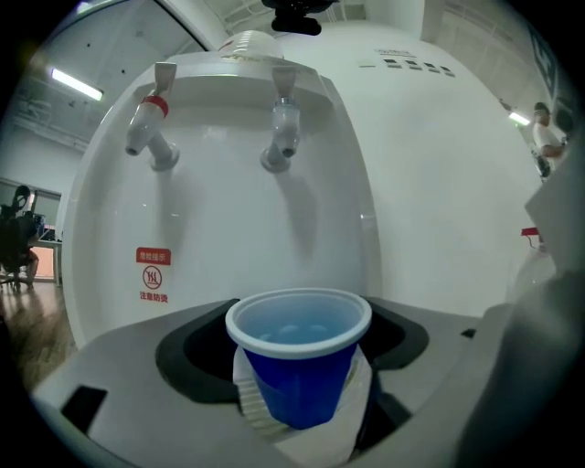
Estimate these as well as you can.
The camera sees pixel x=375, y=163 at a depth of 35.5 cm.
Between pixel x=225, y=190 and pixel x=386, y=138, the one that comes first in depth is pixel x=225, y=190.
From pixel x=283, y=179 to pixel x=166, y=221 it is 12.1 cm.
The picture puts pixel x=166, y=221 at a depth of 10.3 cm.
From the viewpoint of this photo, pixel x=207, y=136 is 11.7 cm away.
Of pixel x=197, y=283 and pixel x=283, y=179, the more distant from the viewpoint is pixel x=283, y=179.
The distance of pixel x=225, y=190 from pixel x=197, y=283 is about 8.9 cm.
